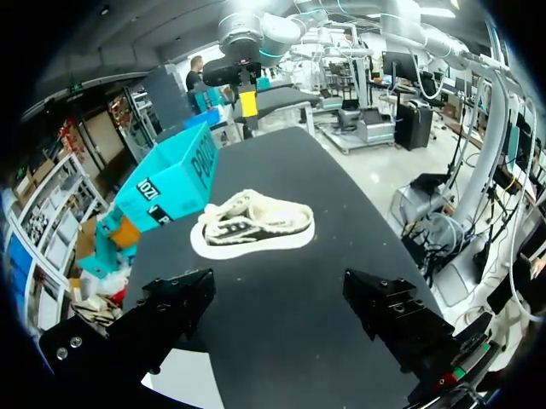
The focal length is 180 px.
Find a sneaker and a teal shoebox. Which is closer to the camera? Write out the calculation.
Sneaker: pixel (252, 221), depth ~ 29.0 cm
Teal shoebox: pixel (167, 187), depth ~ 40.7 cm
Depths: 29.0 < 40.7
Answer: sneaker
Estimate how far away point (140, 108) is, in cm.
258.3
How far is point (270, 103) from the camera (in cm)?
132.2
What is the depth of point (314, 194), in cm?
42.8
